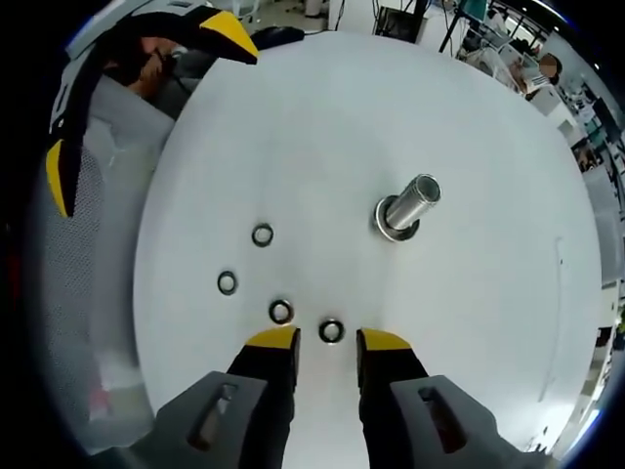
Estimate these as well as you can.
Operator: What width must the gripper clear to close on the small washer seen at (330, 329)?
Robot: 0.7 in.
